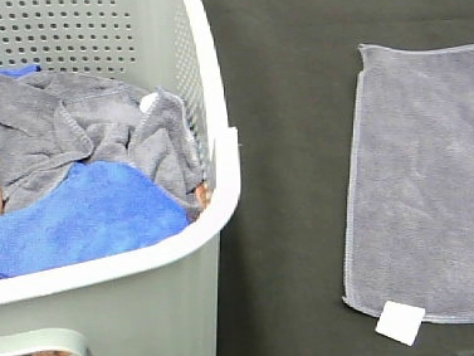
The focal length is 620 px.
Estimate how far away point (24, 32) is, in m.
0.521
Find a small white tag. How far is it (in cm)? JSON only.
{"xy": [400, 318], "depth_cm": 43.5}
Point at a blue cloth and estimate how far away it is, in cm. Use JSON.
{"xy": [107, 210], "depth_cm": 41.2}
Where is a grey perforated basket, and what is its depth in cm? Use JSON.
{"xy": [132, 317], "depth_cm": 25.0}
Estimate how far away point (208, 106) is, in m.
0.340
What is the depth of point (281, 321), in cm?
43.2
